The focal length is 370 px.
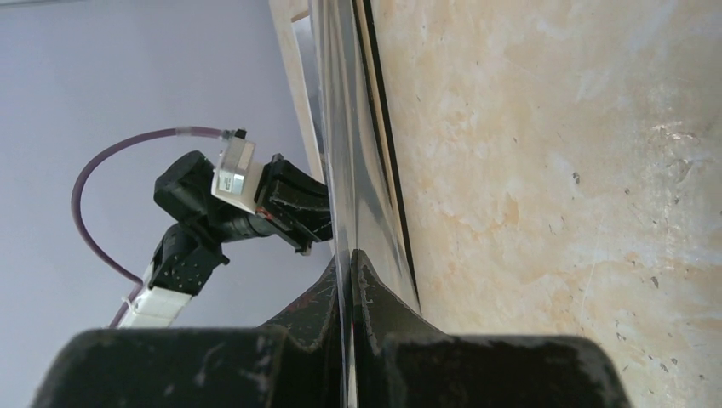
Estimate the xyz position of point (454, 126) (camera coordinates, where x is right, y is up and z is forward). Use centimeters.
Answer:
(6.8, 5.9, 27.0)

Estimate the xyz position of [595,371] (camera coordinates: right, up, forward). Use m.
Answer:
(0.020, -0.014, 0.031)

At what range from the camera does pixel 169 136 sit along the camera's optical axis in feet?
2.675

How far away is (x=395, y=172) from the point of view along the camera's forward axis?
390 mm

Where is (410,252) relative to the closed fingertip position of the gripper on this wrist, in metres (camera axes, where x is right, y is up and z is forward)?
(0.060, -0.031, 0.270)

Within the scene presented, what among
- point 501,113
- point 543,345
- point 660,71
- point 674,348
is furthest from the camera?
point 501,113

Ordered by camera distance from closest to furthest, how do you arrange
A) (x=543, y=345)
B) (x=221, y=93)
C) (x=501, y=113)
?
1. (x=543, y=345)
2. (x=501, y=113)
3. (x=221, y=93)

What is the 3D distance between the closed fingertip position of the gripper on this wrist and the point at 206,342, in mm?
117

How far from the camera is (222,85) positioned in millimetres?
837

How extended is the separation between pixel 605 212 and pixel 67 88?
94.8 centimetres

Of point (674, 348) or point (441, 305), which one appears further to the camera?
point (441, 305)

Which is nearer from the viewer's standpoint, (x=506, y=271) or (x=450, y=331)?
(x=506, y=271)

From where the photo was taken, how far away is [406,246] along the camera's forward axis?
425mm

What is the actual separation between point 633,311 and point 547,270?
5.2cm

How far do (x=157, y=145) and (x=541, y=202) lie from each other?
830 mm

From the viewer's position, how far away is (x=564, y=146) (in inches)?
7.26

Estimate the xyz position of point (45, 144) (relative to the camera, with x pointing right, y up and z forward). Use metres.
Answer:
(-0.648, 0.128, 0.745)

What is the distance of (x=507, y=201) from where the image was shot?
23.7 centimetres

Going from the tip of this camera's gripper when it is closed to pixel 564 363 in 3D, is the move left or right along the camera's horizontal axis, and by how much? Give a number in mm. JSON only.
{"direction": "right", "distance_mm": 22}

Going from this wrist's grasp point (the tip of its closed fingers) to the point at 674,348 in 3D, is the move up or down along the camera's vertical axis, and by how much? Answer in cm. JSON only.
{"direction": "down", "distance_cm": 4.2}

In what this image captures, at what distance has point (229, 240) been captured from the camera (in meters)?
0.455

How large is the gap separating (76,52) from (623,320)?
97.8cm

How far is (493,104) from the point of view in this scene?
0.225 m

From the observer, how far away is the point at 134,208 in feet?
2.669

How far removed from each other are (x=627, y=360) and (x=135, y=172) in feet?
2.949

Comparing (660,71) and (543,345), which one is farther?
(660,71)

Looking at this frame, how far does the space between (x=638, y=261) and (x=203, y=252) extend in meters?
0.412
